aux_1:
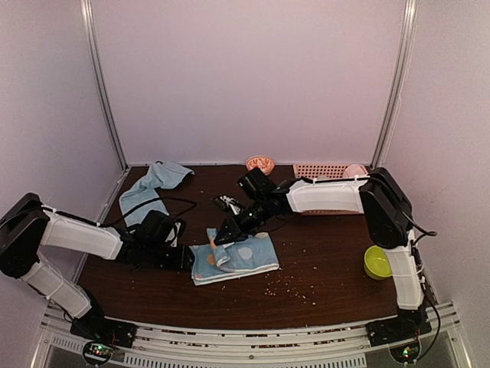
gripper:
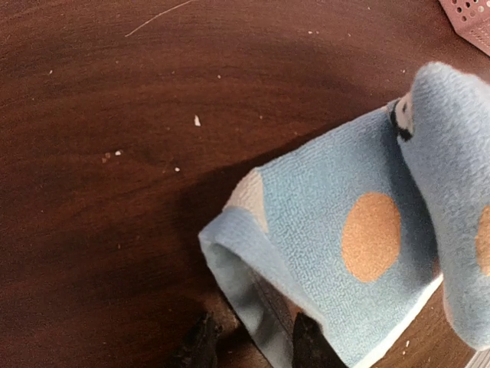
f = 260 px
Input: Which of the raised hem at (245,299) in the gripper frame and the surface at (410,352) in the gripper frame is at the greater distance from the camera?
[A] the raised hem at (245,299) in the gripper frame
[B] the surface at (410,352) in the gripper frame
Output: [B]
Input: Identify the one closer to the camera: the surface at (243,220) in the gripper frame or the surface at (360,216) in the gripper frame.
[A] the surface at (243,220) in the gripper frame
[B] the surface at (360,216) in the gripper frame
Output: [A]
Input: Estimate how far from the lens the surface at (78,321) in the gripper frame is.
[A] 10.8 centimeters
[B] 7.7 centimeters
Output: [B]
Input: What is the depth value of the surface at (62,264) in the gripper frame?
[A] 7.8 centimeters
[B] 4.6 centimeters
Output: [A]
